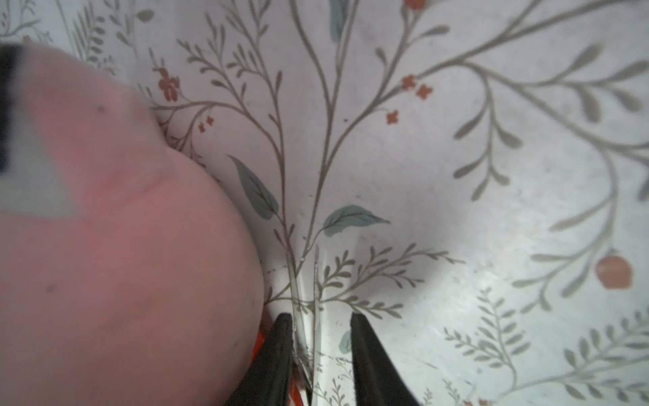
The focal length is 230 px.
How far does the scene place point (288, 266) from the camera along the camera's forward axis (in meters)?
0.114

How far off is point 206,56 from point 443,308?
13.2 centimetres

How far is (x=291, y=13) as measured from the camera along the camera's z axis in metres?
0.073

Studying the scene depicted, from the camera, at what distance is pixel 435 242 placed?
81 millimetres

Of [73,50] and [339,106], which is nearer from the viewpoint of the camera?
[339,106]

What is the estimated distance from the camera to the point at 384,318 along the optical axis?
0.335 ft

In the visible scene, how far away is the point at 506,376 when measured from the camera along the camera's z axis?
89 mm

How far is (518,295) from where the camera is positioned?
76 millimetres

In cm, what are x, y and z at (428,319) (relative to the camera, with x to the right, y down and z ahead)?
(4.4, 4.7, 9.3)

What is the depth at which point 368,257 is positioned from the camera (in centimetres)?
9.4

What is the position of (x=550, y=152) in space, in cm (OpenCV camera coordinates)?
(6.1, -1.1, 6.0)

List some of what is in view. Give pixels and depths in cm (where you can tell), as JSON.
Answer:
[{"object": "table", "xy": [456, 210], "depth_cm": 7.4}, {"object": "pink plush doll", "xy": [122, 246]}]

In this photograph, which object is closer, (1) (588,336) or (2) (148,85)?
(1) (588,336)

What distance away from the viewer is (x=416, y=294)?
9.1cm

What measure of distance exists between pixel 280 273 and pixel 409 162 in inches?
3.24

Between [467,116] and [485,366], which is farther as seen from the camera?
[485,366]

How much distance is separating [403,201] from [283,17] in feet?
0.230

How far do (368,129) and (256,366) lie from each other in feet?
0.250
